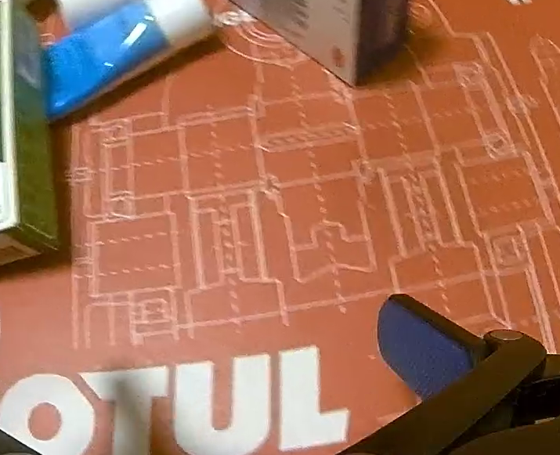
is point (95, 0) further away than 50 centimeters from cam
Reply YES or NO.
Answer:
NO.
